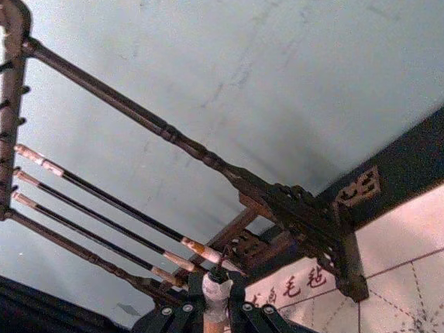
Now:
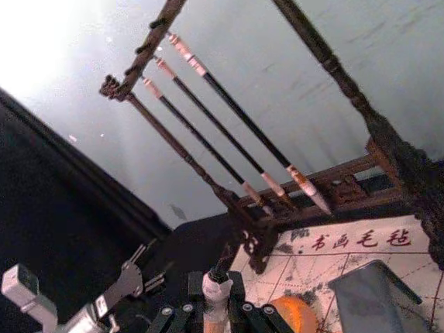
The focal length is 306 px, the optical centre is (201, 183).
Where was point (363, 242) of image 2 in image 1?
[288, 292]
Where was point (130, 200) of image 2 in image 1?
[75, 314]
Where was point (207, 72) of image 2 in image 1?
[64, 171]
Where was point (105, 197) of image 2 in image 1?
[45, 320]
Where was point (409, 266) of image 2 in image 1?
[331, 307]
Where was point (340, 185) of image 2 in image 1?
[240, 242]
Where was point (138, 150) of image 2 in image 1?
[62, 258]
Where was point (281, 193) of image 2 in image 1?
[191, 268]
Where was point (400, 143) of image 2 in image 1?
[268, 187]
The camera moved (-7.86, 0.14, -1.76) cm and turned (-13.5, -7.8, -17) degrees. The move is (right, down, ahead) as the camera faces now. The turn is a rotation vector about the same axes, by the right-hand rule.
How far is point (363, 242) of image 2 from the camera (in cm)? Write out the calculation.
Same point in image 1: (288, 292)
Lens distortion: small
Corrected for the turn = (288, 292) rotated by (13.5, 7.8, 17) degrees = (302, 245)
Parallax in x = 302 - 363 = -61 px
Pixels from centre = 302 - 201 = 101 px
Depth = (focal length * move right - pixels from centre * move ahead) / parallax = (306 * (-7.86) - 101 * (-1.76)) / (-61) = (-2405.16 - (-177.76)) / (-61) = -2227.4 / (-61) = 36.5 cm
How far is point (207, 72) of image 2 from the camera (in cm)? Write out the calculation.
Same point in image 1: (64, 171)
Lens distortion: small
Corrected for the turn = (64, 171) rotated by (13.5, 7.8, 17) degrees = (125, 66)
Parallax in x = 125 - 207 = -82 px
Pixels from centre = 125 - 201 = -76 px
Depth = (focal length * move right - pixels from centre * move ahead) / parallax = (306 * (-7.86) - (-76) * (-1.76)) / (-82) = (-2405.16 - 133.76) / (-82) = -2538.92 / (-82) = 31.0 cm
